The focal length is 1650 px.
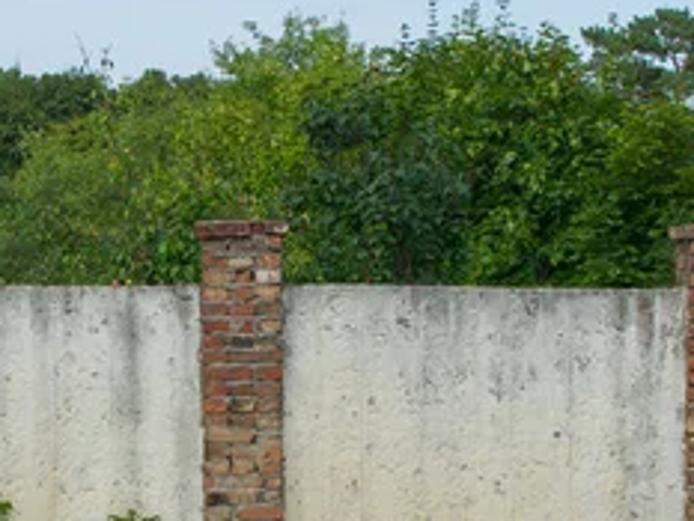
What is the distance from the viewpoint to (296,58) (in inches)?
1470

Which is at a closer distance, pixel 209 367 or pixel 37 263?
pixel 209 367

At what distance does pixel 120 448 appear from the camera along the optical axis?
9477mm

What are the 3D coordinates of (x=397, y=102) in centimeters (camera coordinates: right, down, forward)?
(48, -152, 1602)

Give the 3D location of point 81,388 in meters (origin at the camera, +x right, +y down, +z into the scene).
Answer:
(-1.54, 0.74, 9.49)

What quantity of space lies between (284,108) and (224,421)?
40.9 feet

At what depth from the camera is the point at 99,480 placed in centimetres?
947

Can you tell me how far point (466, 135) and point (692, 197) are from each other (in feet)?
11.9

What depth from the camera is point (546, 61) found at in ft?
56.7

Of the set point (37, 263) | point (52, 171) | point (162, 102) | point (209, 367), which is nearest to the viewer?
point (209, 367)

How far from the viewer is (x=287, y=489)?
9.53 metres

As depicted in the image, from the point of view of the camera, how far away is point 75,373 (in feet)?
31.1

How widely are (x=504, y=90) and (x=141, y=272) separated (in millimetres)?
4109

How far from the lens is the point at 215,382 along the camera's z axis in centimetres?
941

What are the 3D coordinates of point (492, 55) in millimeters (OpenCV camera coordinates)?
(1488, -2097, 17063)

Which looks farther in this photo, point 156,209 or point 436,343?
point 156,209

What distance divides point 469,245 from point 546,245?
5.53 feet

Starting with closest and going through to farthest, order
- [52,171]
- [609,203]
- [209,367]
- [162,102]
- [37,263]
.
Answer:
1. [209,367]
2. [609,203]
3. [37,263]
4. [52,171]
5. [162,102]

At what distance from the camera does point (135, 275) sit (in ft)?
50.2

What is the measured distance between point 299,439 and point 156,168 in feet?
37.5

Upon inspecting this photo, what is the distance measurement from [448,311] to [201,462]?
1.69 meters

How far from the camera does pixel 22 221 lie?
21.9 metres
